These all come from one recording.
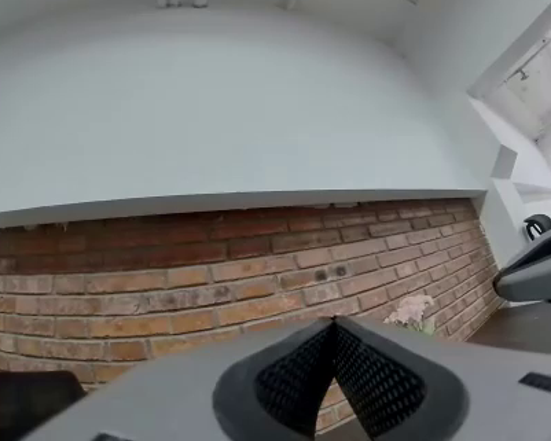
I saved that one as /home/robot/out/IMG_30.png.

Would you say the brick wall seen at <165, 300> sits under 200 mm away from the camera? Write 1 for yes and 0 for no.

0

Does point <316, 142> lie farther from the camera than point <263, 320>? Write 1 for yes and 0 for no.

1

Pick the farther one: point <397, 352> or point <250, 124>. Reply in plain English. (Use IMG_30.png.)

Between point <397, 352> and point <250, 124>, the greater distance from the camera belongs to point <250, 124>.

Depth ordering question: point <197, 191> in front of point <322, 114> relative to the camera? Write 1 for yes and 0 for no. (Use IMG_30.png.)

1

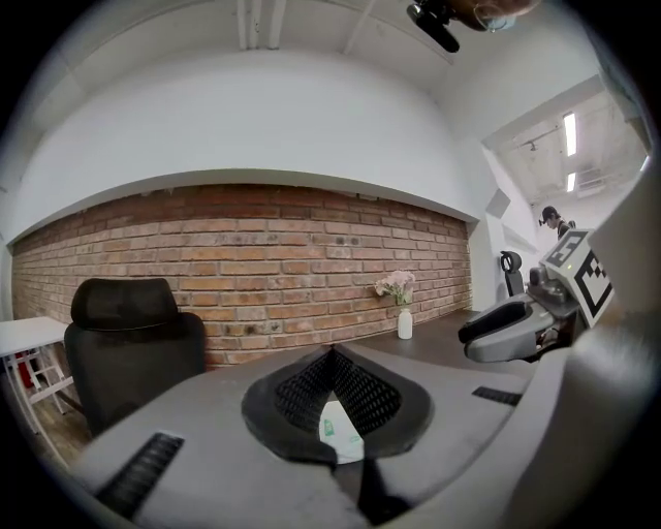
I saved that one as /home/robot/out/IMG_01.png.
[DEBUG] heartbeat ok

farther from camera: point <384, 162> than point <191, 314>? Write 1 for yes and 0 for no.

1

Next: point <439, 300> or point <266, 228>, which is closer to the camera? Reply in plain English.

In the comparison between point <439, 300> and point <266, 228>, the closer to the camera is point <266, 228>.

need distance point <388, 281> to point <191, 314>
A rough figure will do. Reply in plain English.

The straight-line distance between point <388, 281> and point <191, 314> is 814 mm.

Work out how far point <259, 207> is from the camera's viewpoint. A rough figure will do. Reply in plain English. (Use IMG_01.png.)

The distance between the lens and point <259, 207> is 600 mm.

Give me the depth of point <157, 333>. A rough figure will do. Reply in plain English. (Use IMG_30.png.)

The z-distance from the camera to point <157, 333> is 499 mm.

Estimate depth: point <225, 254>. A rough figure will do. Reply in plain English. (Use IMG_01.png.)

The range from the camera to point <225, 254> is 543 mm.

